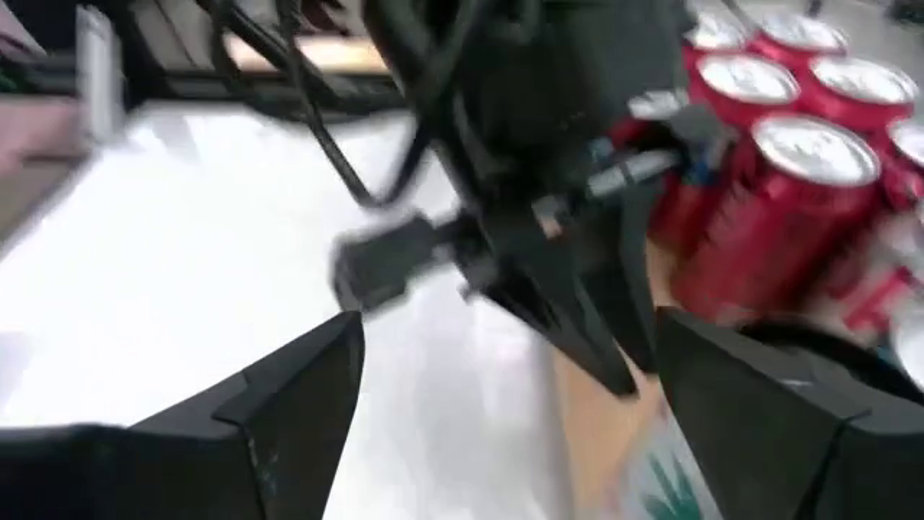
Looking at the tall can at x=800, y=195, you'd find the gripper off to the left in this shot.
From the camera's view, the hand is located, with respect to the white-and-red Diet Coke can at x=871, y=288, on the left.
